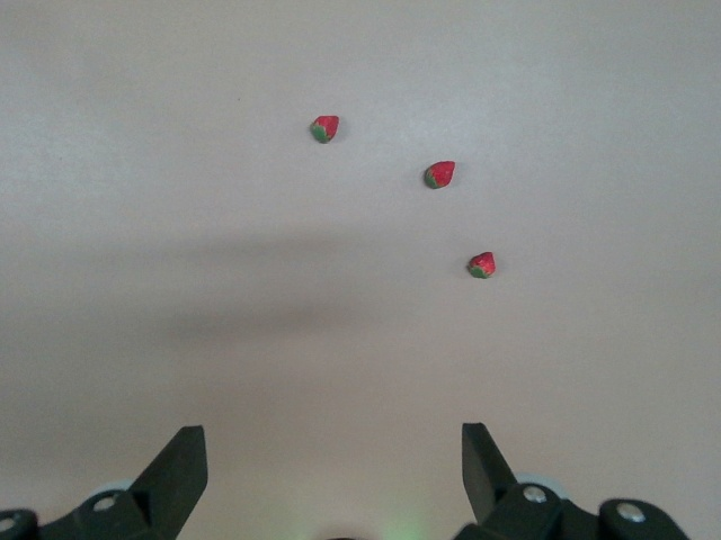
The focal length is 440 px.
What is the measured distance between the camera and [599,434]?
65.4cm

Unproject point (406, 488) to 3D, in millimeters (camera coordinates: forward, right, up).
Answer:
(673, 66, -337)

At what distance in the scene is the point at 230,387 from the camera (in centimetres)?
63.8

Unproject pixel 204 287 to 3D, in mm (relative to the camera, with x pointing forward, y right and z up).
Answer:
(609, -222, -22)

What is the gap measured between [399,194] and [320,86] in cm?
16.9

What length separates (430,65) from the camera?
1.778 ft

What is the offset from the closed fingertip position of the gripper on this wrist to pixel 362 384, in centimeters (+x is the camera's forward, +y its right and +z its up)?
(47.3, 0.9, -10.5)

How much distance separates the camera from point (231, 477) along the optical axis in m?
0.664

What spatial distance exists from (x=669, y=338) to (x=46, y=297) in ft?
2.927

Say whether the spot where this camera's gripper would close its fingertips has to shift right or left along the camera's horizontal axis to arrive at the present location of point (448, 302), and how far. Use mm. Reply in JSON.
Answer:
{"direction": "right", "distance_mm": 131}

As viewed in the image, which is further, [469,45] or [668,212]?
[668,212]

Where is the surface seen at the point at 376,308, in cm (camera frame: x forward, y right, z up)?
(61.4, 1.9, -5.2)

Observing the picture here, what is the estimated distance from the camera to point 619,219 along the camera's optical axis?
58.3cm

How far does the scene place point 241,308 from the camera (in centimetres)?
61.6

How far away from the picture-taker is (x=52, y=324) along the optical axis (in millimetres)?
621

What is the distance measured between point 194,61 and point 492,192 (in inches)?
16.40

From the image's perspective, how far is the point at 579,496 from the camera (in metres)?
0.675

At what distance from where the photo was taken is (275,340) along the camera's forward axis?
0.624 metres

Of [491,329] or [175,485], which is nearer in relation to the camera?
[175,485]

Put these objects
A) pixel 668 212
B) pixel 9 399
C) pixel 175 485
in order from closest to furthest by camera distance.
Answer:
pixel 175 485 → pixel 668 212 → pixel 9 399

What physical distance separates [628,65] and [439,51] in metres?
0.235

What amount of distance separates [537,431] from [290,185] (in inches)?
20.17

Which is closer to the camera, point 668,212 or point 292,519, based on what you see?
point 668,212

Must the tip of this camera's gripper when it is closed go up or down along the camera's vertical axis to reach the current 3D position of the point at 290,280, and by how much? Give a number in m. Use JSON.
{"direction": "up", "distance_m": 0.047}

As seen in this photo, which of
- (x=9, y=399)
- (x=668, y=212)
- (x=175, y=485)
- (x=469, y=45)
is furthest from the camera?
(x=9, y=399)

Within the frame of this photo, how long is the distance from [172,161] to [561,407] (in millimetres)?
652

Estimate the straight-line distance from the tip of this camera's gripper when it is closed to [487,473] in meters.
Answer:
0.065
